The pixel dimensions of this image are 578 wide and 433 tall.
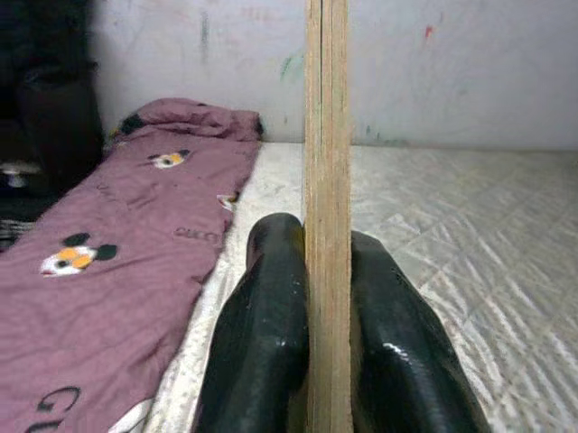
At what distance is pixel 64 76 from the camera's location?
985 mm

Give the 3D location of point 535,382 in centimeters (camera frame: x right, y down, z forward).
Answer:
(34.4, 23.7, 51.4)

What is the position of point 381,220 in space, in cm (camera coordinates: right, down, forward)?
(21.9, 1.6, 88.3)

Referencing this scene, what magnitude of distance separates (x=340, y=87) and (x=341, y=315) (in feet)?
0.15

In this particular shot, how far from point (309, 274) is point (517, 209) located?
3.508 feet

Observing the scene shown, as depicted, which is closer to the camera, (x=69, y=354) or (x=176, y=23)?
(x=69, y=354)

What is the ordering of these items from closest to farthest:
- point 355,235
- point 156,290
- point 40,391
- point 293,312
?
point 293,312 → point 355,235 → point 40,391 → point 156,290

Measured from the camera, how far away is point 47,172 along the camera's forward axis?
42.13 inches

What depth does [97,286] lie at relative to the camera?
0.64 m

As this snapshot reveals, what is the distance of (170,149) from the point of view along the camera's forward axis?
1.16 m

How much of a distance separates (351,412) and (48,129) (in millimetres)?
1260

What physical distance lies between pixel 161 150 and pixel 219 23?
0.45 meters

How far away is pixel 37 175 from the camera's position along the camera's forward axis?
3.505ft

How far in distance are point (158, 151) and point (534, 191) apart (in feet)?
3.71

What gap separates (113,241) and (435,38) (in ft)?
3.75

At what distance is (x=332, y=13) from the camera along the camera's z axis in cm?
8.0

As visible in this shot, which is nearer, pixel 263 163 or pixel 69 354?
pixel 69 354

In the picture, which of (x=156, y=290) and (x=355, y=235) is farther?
(x=156, y=290)

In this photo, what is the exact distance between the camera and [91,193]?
0.91m

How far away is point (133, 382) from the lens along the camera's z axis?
47.2 centimetres

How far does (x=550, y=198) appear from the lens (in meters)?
1.02

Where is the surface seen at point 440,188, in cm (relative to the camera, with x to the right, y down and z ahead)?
(43.0, -7.2, 105.4)

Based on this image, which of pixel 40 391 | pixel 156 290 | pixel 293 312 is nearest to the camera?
pixel 293 312
